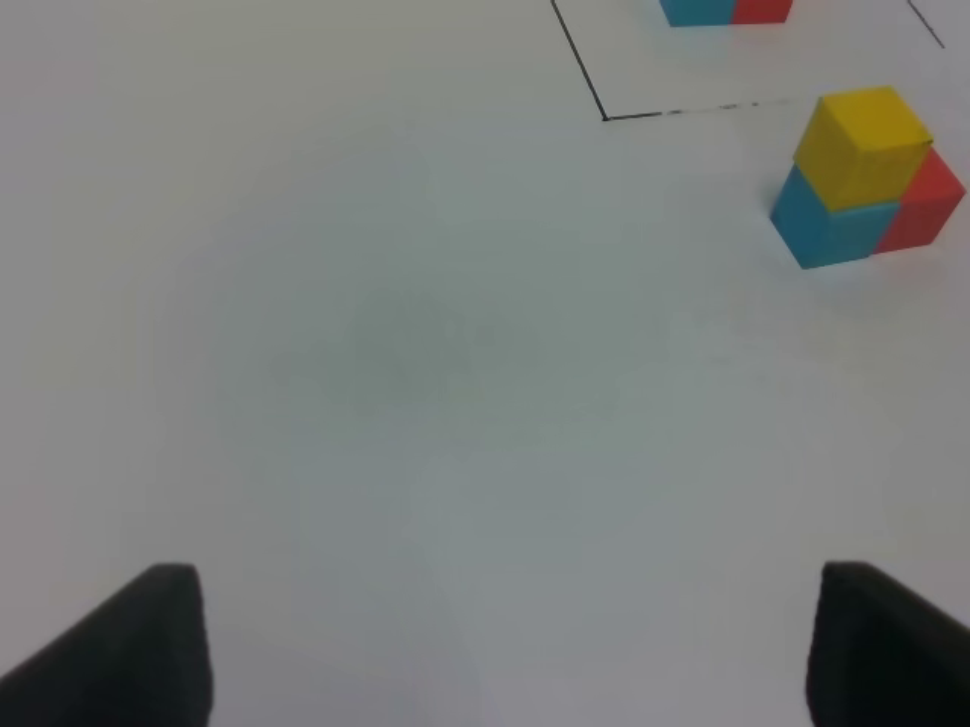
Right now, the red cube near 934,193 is 40.7 cm from the gripper tips.
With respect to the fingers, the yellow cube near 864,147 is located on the right.
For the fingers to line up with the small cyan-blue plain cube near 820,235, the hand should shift 15.8 cm to the right.
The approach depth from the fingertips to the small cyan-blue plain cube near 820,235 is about 33.8 cm.
